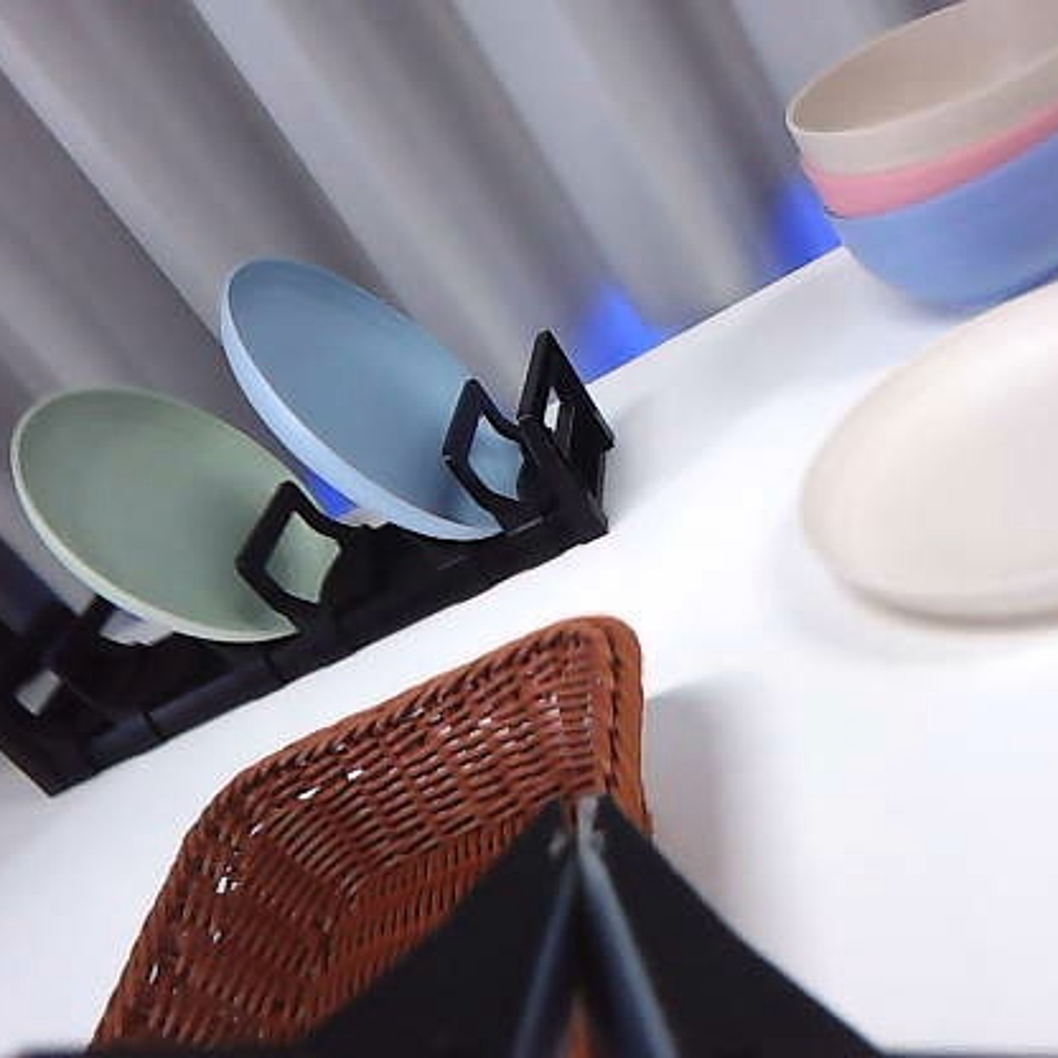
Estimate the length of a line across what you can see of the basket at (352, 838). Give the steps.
True size ~ 20.5 cm
Opposite edges: (112, 998), (639, 685)
Size in pixels = sqrt((639 - 112)**2 + (998 - 685)**2) = 613 px
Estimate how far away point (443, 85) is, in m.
0.77
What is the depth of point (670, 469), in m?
0.64
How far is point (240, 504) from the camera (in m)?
0.72
